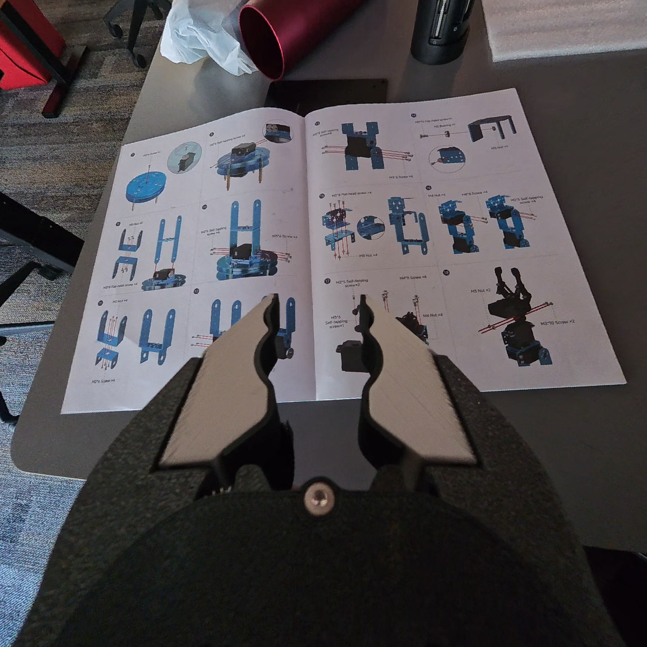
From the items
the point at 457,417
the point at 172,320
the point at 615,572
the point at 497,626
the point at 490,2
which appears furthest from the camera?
the point at 490,2

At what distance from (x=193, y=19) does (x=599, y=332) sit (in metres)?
0.454

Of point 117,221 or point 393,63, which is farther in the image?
point 393,63

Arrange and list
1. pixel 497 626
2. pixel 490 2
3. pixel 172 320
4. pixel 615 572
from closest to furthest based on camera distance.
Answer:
pixel 497 626, pixel 172 320, pixel 615 572, pixel 490 2

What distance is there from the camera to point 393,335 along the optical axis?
4.03 inches

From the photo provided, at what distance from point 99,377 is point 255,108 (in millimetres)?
313

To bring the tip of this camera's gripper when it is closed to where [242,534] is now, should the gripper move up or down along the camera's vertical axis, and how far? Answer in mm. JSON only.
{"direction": "down", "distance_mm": 51}

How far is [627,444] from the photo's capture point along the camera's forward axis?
17.3 cm

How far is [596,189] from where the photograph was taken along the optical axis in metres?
0.227

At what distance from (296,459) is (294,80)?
15.19 inches

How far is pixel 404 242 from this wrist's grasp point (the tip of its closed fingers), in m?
0.116

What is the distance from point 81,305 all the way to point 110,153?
169.8 cm

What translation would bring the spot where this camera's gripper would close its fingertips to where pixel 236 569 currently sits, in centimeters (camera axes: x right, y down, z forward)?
(-1.4, 5.3, -11.0)

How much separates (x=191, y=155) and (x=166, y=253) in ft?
0.367

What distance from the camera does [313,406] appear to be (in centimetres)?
20.0

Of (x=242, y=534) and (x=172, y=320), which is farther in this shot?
(x=172, y=320)

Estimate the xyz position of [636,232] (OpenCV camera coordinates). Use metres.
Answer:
(0.245, -0.071, 0.213)

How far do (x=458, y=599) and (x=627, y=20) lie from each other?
1.651 ft

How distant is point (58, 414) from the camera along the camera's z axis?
0.724ft

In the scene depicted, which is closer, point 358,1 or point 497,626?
point 497,626

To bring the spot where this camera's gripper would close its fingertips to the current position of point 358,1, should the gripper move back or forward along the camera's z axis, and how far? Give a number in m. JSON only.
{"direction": "forward", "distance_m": 0.160}

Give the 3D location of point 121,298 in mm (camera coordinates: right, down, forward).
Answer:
(-181, -22, 243)

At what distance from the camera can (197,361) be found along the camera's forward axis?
0.090 metres

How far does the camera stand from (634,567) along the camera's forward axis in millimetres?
257

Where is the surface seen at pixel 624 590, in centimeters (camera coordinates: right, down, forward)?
(29.8, 26.5, 26.9)

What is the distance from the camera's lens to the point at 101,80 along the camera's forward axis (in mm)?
1596

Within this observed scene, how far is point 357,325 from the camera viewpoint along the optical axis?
0.691ft
